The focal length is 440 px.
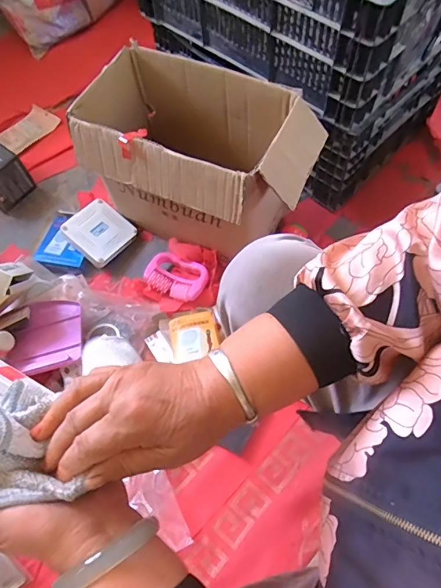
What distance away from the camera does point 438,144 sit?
1.09 meters

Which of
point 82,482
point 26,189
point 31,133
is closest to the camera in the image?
point 82,482

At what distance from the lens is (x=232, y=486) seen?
2.514 feet

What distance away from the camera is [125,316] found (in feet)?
2.96

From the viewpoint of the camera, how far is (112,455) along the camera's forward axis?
0.903 ft

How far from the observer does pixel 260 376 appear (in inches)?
11.88

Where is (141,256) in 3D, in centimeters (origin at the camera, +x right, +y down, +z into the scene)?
(-18.5, -8.9, 102.3)

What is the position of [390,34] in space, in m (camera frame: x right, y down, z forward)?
(0.270, -0.412, 0.692)

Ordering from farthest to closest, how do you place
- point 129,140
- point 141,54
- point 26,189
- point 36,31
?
point 36,31
point 26,189
point 141,54
point 129,140

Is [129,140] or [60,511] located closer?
[60,511]

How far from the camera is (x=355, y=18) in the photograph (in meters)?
0.67

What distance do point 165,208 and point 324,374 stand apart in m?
0.63

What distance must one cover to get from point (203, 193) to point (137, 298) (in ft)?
1.03

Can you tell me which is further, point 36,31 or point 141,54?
point 36,31

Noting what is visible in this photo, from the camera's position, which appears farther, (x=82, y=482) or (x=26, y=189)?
(x=26, y=189)

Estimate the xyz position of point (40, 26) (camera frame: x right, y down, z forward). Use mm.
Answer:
(-583, -869, 1416)

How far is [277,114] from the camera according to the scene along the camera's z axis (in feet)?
2.70

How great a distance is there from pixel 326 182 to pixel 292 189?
276 mm

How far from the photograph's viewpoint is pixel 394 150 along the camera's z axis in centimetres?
107.7

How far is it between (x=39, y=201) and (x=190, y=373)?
964 millimetres

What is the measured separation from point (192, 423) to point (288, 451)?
566 mm

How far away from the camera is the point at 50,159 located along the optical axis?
1.18 meters

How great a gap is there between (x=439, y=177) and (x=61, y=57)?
1.22 m
